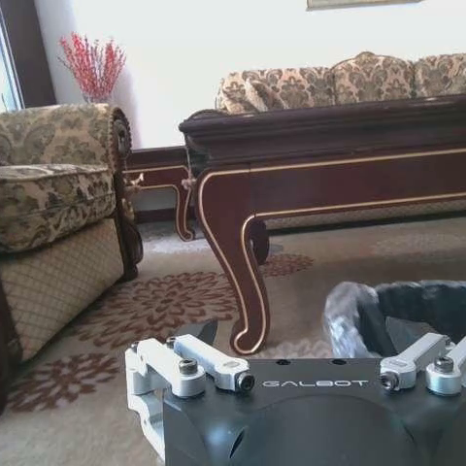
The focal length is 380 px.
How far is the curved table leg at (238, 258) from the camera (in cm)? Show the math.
Actual span ~ 39.8 cm
Edge pixels: (217, 172), (260, 347)
Span in the image = sqrt((260 - 217)**2 + (347 - 172)**2) = 180 px
Depth = focal length * actual span / span in the image = 380 * 39.8 / 180 = 84.0 cm
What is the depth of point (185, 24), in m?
2.61
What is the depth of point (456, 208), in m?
2.02
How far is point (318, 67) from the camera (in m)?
2.47
